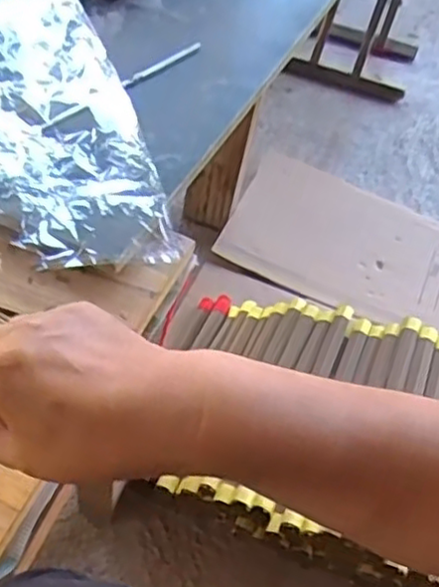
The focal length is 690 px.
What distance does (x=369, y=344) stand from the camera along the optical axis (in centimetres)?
89.4

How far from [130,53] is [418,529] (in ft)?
1.776

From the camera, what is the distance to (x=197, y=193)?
44.88 inches

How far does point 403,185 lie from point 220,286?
450mm

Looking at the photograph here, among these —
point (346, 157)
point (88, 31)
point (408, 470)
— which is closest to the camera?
point (408, 470)

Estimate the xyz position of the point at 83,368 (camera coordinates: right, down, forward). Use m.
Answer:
(-0.054, 0.030, 0.271)

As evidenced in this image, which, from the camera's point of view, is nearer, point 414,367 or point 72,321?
point 72,321

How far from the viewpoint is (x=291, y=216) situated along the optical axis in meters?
1.177

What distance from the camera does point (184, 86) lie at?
0.636m

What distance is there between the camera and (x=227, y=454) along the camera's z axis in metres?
0.268

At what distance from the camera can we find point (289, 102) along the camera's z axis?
1484mm

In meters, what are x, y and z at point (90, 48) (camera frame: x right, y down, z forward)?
(-0.117, -0.220, 0.633)

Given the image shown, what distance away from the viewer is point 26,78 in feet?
1.960

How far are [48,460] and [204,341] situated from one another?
29.79 inches

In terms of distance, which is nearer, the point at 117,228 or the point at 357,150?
the point at 117,228

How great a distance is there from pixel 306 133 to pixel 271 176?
23.8cm

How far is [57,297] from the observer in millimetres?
480

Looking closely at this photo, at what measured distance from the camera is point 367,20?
5.359 feet

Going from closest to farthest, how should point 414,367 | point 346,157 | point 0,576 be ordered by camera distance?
point 0,576 < point 414,367 < point 346,157

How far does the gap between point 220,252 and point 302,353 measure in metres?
0.252

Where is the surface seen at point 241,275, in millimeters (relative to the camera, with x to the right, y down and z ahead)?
(34, -28, 1099)

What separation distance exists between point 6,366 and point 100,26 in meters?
0.522

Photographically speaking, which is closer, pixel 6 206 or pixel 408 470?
pixel 408 470
